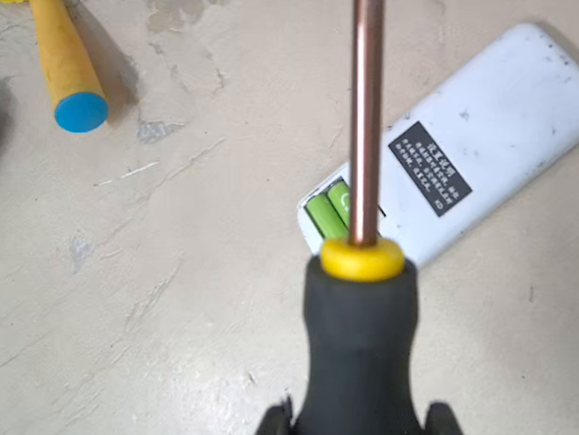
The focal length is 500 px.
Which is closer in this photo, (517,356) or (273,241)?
(517,356)

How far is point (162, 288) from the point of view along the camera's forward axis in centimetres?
26.5

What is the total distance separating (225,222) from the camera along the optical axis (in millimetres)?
258

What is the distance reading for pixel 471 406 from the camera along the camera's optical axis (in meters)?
0.20

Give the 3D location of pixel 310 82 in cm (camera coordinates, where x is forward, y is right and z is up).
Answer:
(25.3, 1.2, 6.5)

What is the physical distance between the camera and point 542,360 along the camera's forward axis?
0.20m

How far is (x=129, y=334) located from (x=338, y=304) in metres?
0.21

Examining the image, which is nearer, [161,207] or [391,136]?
[391,136]

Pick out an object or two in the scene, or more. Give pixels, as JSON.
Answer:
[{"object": "black-and-yellow screwdriver", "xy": [359, 333]}]

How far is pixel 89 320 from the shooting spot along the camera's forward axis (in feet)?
0.91

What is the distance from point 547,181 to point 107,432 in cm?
22.8

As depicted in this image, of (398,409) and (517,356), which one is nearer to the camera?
(398,409)

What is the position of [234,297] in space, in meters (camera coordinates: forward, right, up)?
(0.250, -0.024, -0.034)

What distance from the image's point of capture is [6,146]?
1.055 feet

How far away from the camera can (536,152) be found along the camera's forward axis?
0.625 ft

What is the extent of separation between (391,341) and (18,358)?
268mm

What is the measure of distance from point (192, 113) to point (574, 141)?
0.617 feet

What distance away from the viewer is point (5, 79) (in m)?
0.33
